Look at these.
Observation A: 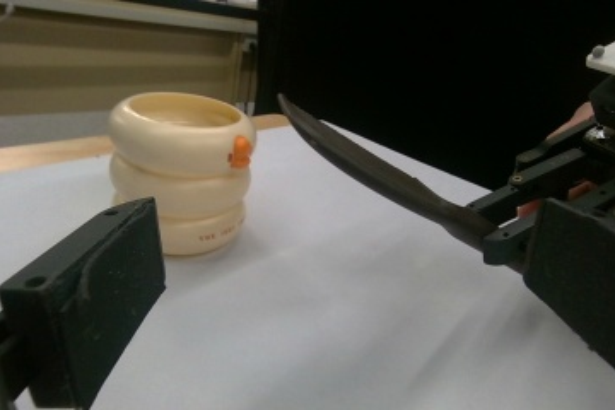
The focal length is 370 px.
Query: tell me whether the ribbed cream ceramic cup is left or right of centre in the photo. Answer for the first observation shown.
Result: Left
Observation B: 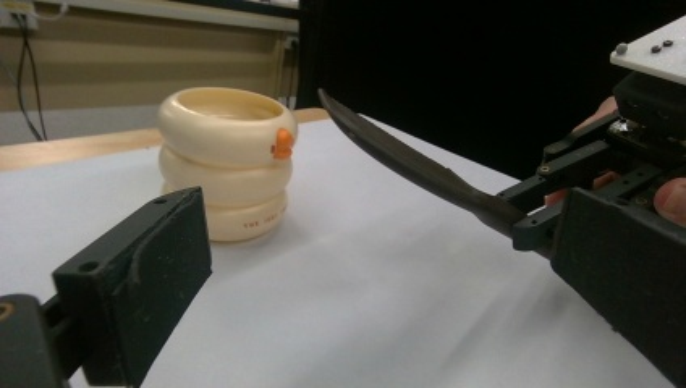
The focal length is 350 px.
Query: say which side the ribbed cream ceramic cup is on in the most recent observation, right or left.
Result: Left
